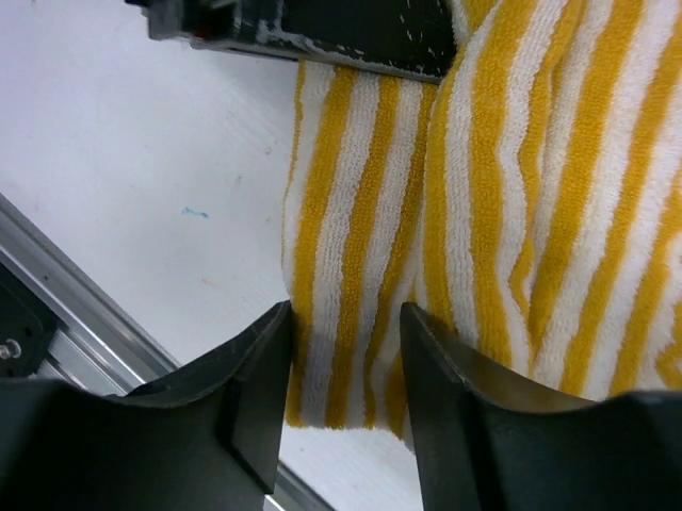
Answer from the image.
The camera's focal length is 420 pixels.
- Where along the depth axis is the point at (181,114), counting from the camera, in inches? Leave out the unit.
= 8.1
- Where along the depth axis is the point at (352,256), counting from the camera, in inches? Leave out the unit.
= 5.6
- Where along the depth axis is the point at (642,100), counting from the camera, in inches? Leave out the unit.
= 5.4
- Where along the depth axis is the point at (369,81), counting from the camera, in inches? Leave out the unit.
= 5.4
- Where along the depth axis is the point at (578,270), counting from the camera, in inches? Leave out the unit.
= 5.7
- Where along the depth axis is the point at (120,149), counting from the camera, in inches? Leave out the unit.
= 8.7
